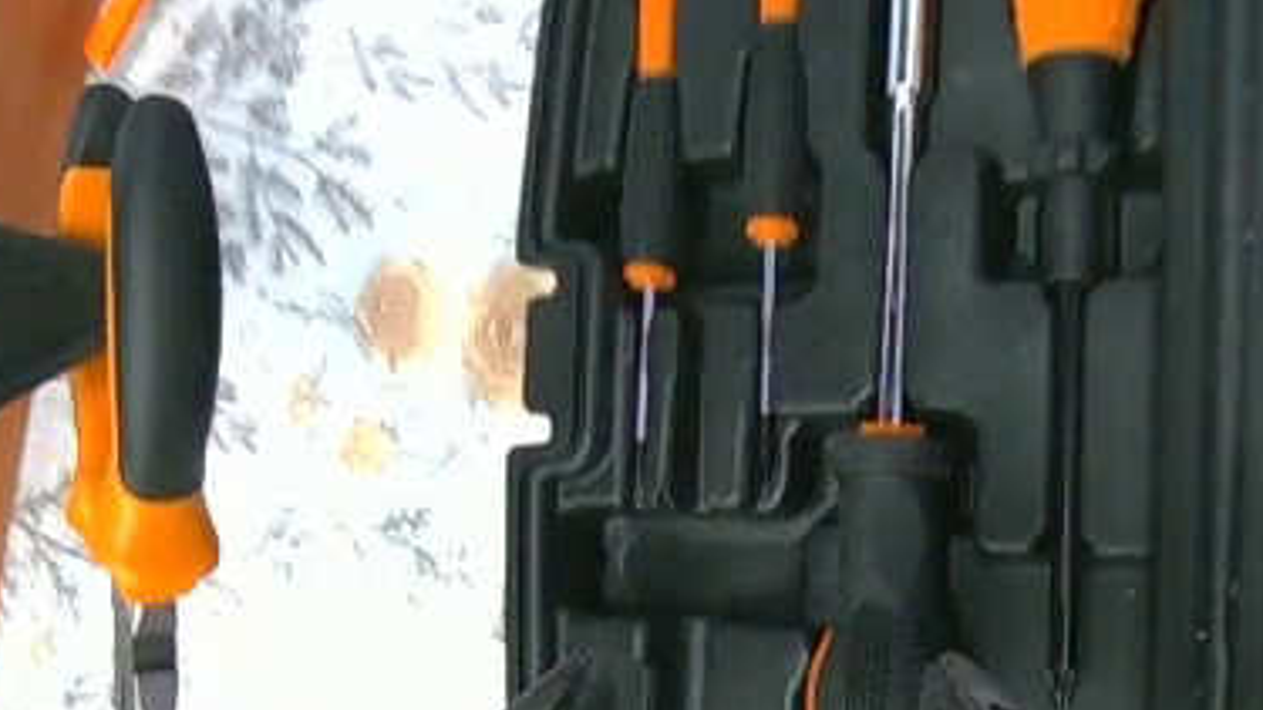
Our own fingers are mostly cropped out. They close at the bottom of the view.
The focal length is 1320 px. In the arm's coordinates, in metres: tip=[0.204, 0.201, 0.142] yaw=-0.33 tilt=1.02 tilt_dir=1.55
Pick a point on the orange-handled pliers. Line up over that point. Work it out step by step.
Orange-handled pliers: pixel (139, 203)
Spot straight below the gripper: (1033, 659)
Gap right in the image ~ -0.122 m
Gap up in the image ~ 0.076 m
Image right, in the arm's axes = (cos(yaw), sin(yaw)) = (cos(-0.33), sin(-0.33)) = (0.946, -0.324)
Image up, in the arm's axes = (-sin(yaw), cos(yaw)) = (0.324, 0.946)
Move = gap right * image right + gap up * image up = -0.122 * (0.946, -0.324) + 0.076 * (0.324, 0.946) = (-0.091, 0.111) m
Goal = tip + move = (0.204, 0.201) + (-0.091, 0.111) = (0.113, 0.312) m
Length of the move = sqrt((-0.091)**2 + 0.111**2) = 0.144 m
Lined up before moving (within 0.02 m)? 0.144 >= 0.02, so no
